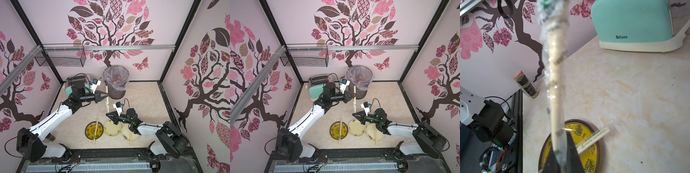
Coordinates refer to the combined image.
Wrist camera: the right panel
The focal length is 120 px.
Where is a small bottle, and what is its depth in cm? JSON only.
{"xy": [527, 87], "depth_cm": 51.9}
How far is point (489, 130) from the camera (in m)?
0.34
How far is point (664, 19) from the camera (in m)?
0.29
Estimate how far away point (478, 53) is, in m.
0.59
